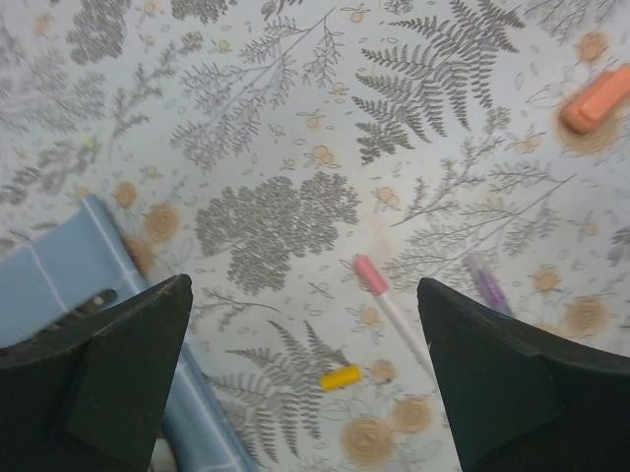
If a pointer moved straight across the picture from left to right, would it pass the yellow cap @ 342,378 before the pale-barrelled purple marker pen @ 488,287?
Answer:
yes
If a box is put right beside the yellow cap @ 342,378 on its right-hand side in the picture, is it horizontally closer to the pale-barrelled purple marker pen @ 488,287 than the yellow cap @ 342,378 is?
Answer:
yes
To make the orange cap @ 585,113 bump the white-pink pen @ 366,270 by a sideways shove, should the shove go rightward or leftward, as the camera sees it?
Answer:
leftward
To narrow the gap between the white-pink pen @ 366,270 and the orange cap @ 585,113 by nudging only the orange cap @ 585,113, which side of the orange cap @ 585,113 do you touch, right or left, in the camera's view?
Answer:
right
